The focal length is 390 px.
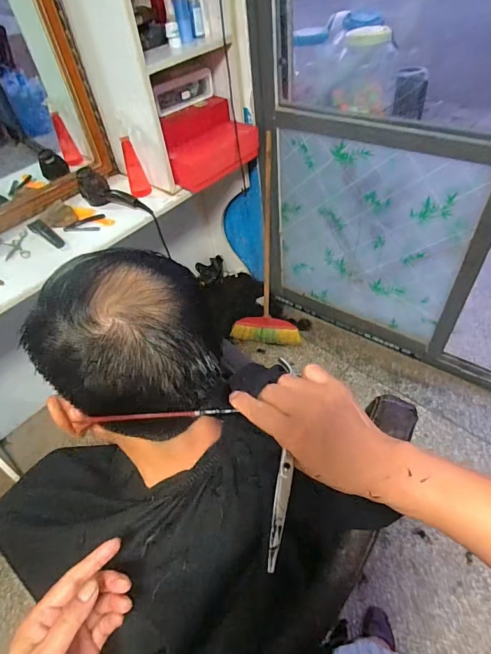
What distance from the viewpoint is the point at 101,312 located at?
12.50 inches

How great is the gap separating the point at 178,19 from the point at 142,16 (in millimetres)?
106

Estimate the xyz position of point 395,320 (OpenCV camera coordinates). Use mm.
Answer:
(625, -25, 1622)

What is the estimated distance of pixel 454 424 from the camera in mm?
1455

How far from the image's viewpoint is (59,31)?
1126 millimetres

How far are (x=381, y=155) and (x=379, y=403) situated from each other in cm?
91.2

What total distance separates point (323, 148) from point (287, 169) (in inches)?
6.68

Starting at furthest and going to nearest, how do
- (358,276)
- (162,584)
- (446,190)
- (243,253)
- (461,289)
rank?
(243,253) → (358,276) → (461,289) → (446,190) → (162,584)

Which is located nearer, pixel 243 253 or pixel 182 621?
pixel 182 621

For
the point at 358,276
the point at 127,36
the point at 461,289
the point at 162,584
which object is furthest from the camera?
the point at 358,276

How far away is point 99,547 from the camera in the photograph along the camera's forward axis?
0.334 m

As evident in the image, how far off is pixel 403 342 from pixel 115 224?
1242 mm

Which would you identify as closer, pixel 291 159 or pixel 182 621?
pixel 182 621

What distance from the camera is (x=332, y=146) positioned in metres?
1.304

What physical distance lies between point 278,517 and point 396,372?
147.8 centimetres

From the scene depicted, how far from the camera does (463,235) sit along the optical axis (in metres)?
1.201

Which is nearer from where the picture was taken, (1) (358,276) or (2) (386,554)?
(2) (386,554)

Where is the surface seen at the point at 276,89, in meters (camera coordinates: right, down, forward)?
(0.102, -0.783, 1.279)

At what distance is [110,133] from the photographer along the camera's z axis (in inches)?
52.62

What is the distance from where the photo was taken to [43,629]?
295 millimetres

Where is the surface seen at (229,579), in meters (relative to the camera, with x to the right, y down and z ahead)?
(-0.016, 0.256, 0.393)

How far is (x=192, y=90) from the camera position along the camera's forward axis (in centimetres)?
131.7

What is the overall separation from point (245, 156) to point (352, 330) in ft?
2.992
